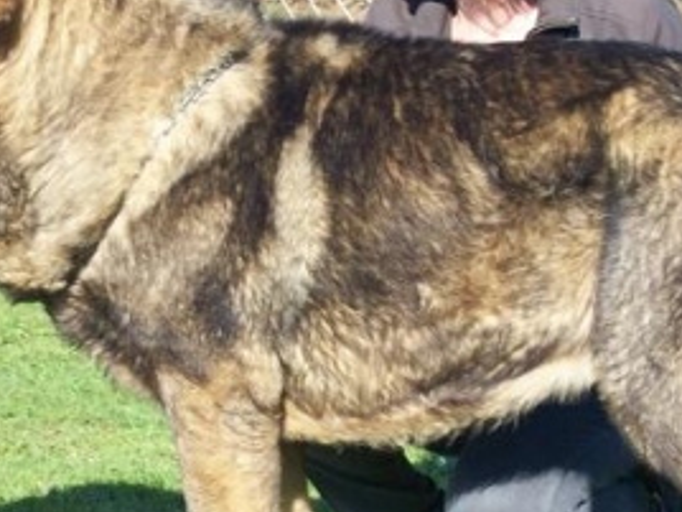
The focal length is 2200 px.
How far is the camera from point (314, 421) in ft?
16.2

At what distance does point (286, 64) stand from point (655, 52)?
825mm

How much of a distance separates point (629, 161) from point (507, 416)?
2.18 ft

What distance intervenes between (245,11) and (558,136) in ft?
2.69

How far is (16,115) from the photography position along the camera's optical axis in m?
4.89

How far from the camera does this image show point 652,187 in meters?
4.58

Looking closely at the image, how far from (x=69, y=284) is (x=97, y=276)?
0.31 feet

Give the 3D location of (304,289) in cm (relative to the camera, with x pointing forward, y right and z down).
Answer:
(480, -8, 7)

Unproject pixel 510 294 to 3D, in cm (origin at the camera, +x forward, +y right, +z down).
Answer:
(474, 36, 8)

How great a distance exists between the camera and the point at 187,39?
16.2 ft

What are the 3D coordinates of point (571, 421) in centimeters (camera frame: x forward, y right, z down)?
(537, 56, 40)

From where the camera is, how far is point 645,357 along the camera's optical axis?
4583 millimetres

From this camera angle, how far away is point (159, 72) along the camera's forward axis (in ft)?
16.1

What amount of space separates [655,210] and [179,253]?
103 centimetres

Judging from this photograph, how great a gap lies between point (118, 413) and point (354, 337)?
2.94 m

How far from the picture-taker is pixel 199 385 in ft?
15.8

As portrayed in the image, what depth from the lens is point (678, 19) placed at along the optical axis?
5.59m

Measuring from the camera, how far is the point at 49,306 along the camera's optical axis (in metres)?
5.05
